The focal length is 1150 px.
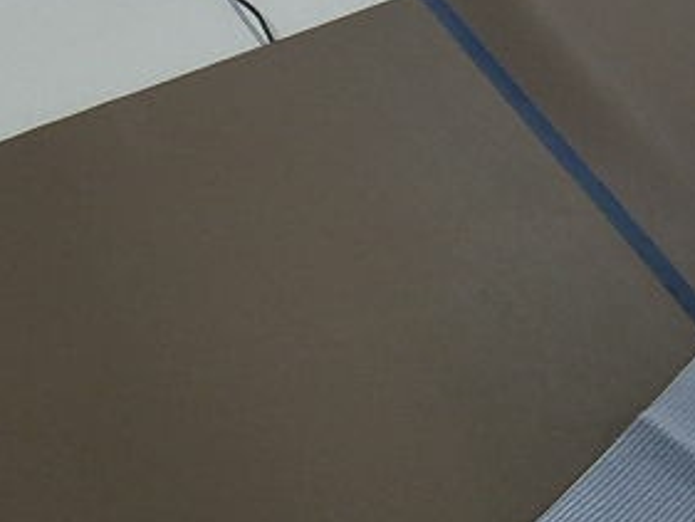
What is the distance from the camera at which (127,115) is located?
56.1 cm

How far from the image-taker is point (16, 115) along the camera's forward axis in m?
0.704

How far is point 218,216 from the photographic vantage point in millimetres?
520

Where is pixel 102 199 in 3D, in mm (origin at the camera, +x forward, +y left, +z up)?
(524, 112, 28)

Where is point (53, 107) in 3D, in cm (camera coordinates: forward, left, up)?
(71.2, 18.2, 9.5)

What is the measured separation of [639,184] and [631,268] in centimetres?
5.2

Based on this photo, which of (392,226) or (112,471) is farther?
(392,226)

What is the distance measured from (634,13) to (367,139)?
166 mm

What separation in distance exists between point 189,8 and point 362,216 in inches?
12.60

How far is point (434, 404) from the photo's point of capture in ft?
1.498

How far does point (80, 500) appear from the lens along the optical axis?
419mm

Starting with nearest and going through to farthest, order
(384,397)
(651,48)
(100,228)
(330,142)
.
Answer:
(384,397) < (100,228) < (330,142) < (651,48)

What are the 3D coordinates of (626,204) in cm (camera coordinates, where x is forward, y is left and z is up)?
(53.4, -12.4, 2.4)

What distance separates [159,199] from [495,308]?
15.9 centimetres

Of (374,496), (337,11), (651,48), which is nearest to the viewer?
(374,496)

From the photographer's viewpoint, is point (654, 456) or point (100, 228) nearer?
point (654, 456)

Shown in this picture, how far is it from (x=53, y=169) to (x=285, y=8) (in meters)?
0.297

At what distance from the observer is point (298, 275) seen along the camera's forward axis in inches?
19.62

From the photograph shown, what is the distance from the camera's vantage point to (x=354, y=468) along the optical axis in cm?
43.6

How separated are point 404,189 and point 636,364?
0.432 ft

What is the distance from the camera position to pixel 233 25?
77.4 centimetres

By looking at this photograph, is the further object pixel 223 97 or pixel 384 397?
pixel 223 97

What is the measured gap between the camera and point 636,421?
1.487 ft
